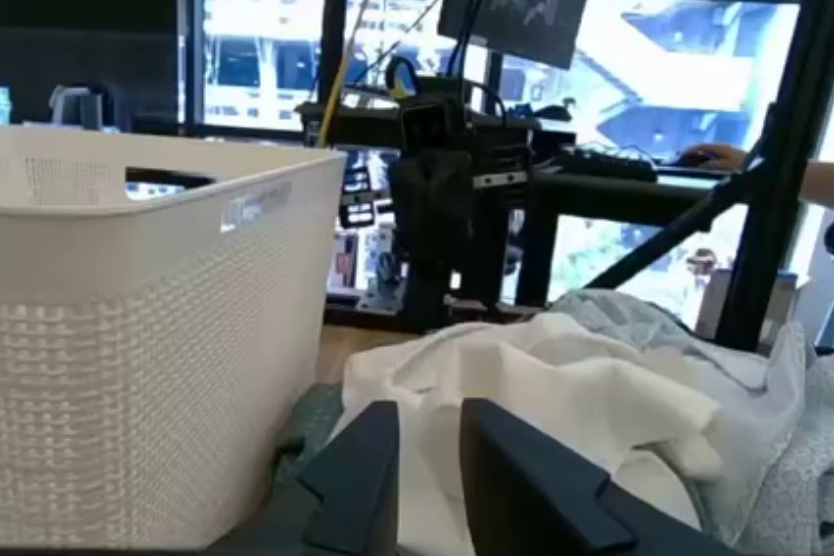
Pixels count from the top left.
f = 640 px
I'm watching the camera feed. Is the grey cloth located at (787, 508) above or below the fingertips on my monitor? below
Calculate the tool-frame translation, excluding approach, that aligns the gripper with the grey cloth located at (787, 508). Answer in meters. right by 0.19 meters / down by 0.13 meters
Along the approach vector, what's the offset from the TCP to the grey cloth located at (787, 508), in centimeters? 16 centimeters
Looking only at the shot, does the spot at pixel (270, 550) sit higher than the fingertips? no
